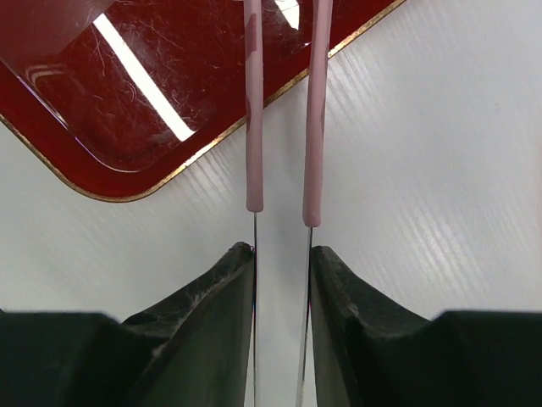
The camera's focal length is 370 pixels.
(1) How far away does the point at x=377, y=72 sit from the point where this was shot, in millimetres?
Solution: ~162 mm.
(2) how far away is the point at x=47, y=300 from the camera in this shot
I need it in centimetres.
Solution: ~20.7 cm.
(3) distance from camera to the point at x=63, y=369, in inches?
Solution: ~1.2 in.
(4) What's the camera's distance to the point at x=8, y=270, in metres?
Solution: ~0.200 m.
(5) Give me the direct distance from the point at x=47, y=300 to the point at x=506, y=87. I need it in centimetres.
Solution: ~26.1 cm.
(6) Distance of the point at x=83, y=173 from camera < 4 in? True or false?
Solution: False.
